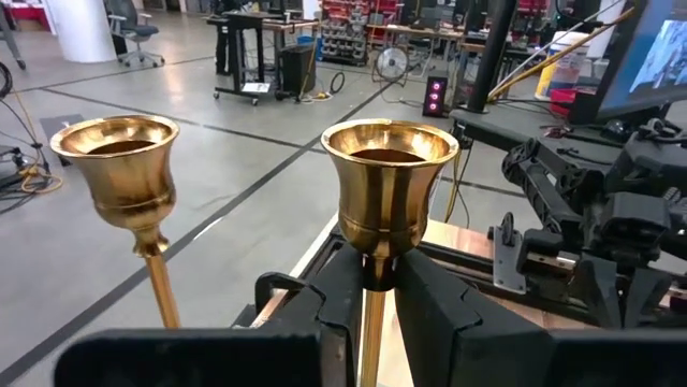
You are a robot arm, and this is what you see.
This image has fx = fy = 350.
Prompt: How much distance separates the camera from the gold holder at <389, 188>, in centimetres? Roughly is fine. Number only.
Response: 8

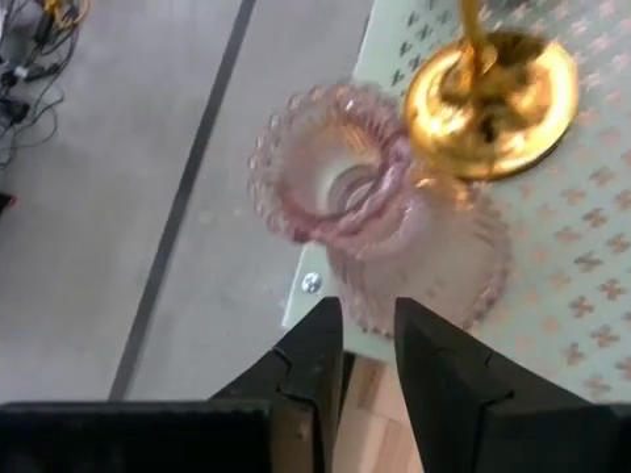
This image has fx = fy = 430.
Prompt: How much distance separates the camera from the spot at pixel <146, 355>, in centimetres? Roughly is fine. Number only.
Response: 157

